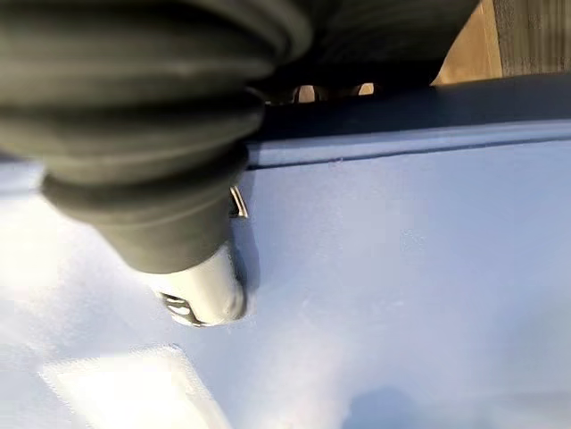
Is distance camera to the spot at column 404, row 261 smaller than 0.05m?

Nope.

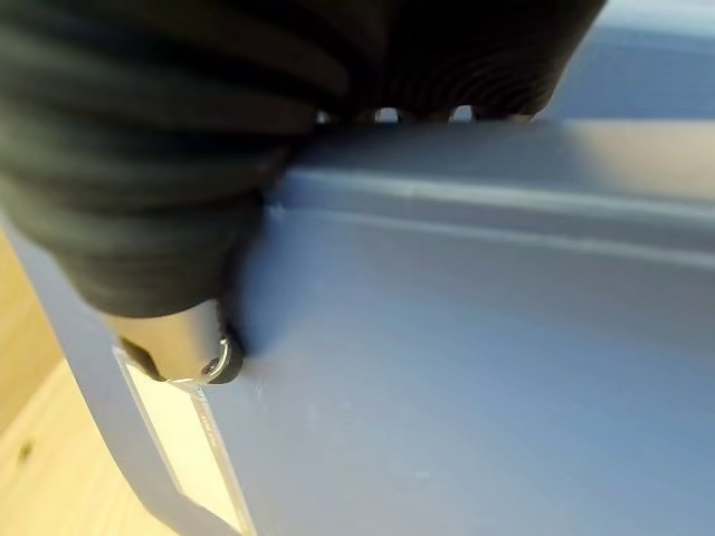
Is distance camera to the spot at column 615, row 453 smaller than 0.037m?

Nope.

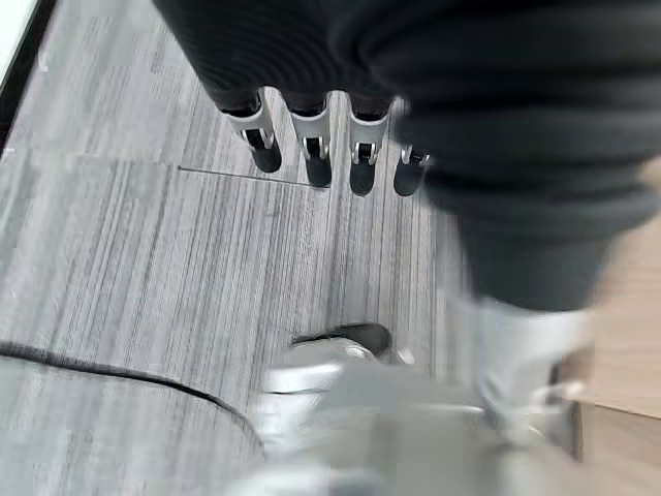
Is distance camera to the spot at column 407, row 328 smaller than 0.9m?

Yep.

